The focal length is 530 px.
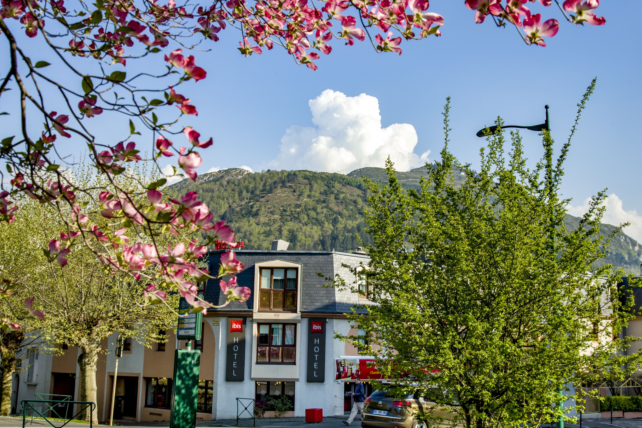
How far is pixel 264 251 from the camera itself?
92.2ft

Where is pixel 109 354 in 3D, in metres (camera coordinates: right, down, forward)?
(-11.93, 7.90, 29.94)

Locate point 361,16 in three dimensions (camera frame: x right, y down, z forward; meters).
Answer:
(0.26, -1.26, 3.41)

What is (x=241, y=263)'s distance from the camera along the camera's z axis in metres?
3.05

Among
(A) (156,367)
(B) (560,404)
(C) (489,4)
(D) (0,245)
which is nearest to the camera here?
(C) (489,4)

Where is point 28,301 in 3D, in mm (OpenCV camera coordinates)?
(-2017, 603, 3660)

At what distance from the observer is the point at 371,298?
1023 centimetres

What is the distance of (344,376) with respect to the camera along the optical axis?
2437 cm

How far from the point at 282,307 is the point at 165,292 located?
22.6 metres

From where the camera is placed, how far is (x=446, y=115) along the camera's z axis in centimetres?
1100

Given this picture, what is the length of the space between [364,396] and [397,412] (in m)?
9.25

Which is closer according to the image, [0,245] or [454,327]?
[454,327]

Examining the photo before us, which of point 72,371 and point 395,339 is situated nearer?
point 395,339

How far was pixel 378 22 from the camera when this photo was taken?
3.45m

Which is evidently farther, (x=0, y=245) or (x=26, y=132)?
(x=0, y=245)

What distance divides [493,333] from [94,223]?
6.85 metres

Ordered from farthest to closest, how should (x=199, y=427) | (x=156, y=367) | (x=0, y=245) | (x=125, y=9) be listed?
(x=156, y=367), (x=0, y=245), (x=199, y=427), (x=125, y=9)

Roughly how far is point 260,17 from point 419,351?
6573mm

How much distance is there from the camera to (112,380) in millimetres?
29605

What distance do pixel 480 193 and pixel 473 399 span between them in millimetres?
3837

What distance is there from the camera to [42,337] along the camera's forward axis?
2726 cm

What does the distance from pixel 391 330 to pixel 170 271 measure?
689 cm

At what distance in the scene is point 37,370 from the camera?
3378cm
